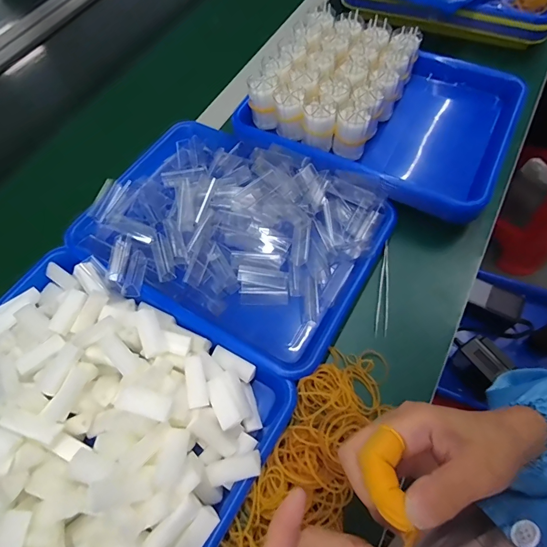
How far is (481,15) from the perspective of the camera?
591mm

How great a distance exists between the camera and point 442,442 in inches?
9.10

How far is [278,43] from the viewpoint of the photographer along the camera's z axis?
0.507 meters

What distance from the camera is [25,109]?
4.957 feet

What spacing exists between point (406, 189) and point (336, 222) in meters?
0.090

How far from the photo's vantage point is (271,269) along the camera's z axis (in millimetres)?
424

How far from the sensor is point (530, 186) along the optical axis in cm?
139.8

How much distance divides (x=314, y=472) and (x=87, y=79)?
1.801 m

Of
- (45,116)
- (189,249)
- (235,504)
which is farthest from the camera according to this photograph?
(45,116)

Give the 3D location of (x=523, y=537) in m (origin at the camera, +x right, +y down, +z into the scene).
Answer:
(0.176, 0.186, 0.265)

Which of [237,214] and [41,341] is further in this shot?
[237,214]

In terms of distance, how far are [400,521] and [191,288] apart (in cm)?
29.5

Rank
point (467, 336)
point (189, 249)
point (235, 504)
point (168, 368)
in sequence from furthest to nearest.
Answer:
point (467, 336) > point (189, 249) > point (168, 368) > point (235, 504)

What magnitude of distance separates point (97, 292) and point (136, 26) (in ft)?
5.364

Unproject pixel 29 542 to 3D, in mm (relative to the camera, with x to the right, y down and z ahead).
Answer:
(-182, 201, 280)

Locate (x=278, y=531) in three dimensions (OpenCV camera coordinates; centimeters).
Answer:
(0.2, 13.7, 20.0)

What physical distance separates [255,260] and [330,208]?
0.109m

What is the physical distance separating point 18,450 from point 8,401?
45mm

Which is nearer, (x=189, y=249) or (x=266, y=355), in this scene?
(x=266, y=355)

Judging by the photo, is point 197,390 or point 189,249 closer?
point 197,390

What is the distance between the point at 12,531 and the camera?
0.281 m

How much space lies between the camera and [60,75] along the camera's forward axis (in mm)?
1538

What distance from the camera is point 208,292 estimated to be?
16.27 inches
